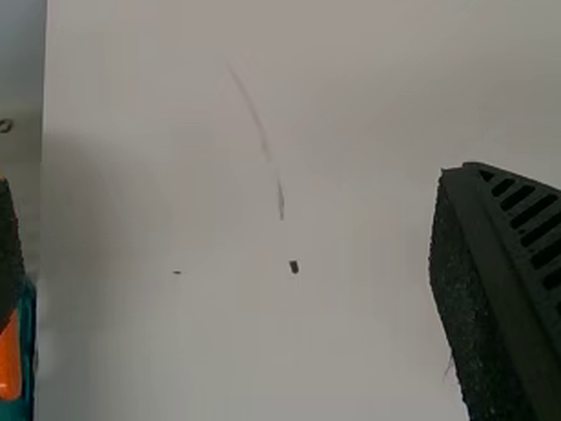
The spot at pixel [146, 13] is how far from the camera? Give it in inches. Leave out the unit.

16.8

Report the depth value at the spot at pixel [166, 385]. Give it in inches. Leave out the unit.

13.4

So which is further, the spot at pixel [545, 232] or the spot at pixel [419, 164]?

spot at pixel [419, 164]

From where this photo was taken, how far away is the spot at pixel [13, 77]? Give it in inches. Leave out the unit.

21.3

Please compute the straight-line distance between the spot at pixel [419, 164] and the spot at pixel [152, 352]. Give it in inches. Leave out the unit.

6.5

